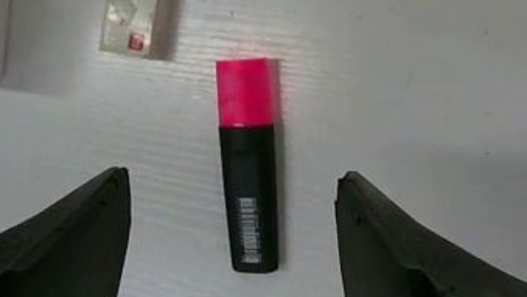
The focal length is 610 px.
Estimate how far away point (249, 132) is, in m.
0.290
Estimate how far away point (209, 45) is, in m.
0.311
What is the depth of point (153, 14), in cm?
30.3
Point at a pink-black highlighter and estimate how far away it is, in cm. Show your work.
Position in the image: (246, 81)
Endpoints: (245, 59), (256, 273)
Apparent size = √((256 - 245)² + (273 - 59)²) = 214 px
Physical size ≈ 10.4 cm
Depth = focal length × physical size / apparent size = 610 × 10.4 / 214 = 29.6 cm
